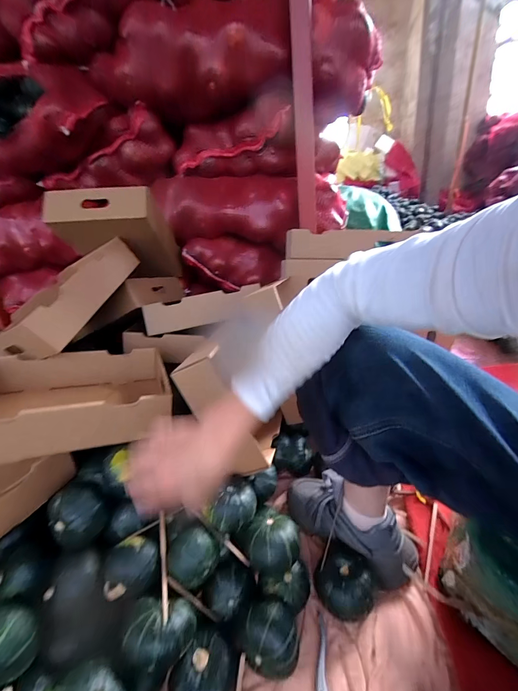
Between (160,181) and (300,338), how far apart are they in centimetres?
87.7

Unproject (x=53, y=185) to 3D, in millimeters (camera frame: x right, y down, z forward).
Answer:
(-659, -518, 963)

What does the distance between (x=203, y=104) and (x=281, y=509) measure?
1100 millimetres

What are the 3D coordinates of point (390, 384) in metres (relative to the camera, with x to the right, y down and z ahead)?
(0.154, 0.044, 0.349)

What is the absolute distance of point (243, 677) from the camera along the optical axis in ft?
1.49

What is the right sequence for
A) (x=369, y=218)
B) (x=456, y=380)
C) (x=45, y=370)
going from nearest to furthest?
(x=456, y=380)
(x=45, y=370)
(x=369, y=218)

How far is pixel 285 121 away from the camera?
783 millimetres

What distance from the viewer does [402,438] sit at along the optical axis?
0.36 metres

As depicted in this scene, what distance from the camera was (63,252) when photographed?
1.08 m

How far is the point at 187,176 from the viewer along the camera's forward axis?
0.94m

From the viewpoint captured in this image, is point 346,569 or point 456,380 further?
point 346,569

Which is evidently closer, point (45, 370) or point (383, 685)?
point (383, 685)

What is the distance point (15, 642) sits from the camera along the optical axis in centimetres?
41.0

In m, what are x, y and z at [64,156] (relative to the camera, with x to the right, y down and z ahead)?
(-0.589, -0.574, 0.905)

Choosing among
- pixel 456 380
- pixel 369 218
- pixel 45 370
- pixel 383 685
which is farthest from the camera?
pixel 369 218

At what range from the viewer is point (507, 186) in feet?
6.05

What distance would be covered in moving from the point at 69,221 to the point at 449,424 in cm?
85.1

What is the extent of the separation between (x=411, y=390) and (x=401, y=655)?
42.6cm

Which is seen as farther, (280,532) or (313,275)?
(313,275)

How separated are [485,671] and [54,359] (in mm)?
892

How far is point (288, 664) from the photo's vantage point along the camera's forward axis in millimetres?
430

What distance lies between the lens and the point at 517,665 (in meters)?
0.40

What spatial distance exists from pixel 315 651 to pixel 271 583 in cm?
10.5
